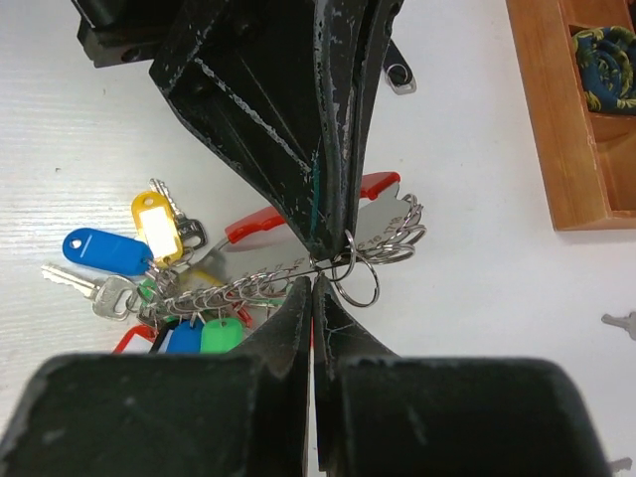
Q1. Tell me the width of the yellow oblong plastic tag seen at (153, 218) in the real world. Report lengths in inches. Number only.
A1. 0.8

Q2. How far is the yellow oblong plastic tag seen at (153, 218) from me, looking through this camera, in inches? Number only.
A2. 9.3

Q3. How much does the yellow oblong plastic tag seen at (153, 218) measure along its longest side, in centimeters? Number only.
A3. 4.7

